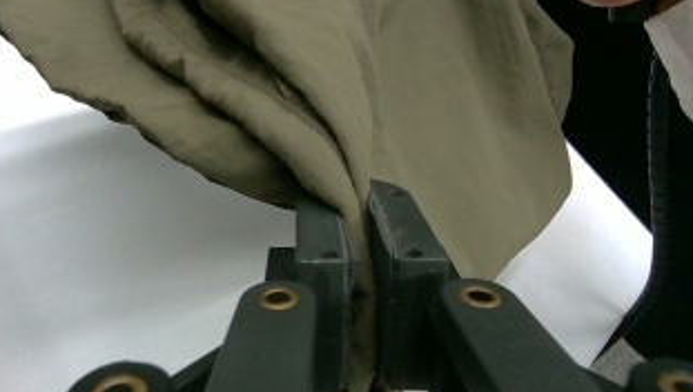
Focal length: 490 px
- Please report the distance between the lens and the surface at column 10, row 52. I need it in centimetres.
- About 28.6 centimetres.
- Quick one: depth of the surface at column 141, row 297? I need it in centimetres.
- Maybe 25.7 centimetres.
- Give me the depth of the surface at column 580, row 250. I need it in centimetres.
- 47.7 centimetres.
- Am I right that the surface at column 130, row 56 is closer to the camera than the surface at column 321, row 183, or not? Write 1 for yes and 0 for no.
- 0
